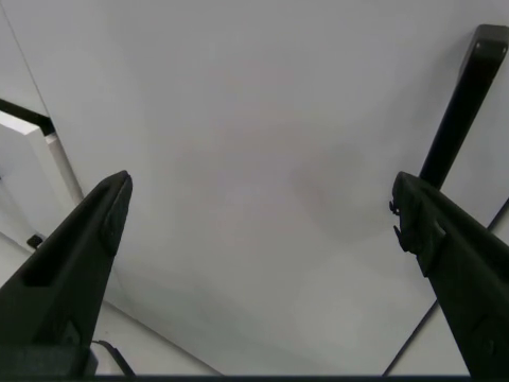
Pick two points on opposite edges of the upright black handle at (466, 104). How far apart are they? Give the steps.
Actual size ~ 1.2 cm
Opposite edges: (451, 98), (478, 110)
Apparent size = sqrt((478 - 451)**2 + (110 - 98)**2) = 30 px
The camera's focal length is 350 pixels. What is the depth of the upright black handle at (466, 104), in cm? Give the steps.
Distance from the camera = focal length * actual size / apparent size = 350 * 1.2 / 30 = 14.0 cm
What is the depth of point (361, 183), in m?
0.202
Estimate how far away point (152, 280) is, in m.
0.473
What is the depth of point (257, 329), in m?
0.395
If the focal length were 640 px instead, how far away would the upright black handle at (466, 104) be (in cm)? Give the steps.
Distance from the camera = focal length * actual size / apparent size = 640 * 1.2 / 30 = 25.6 cm
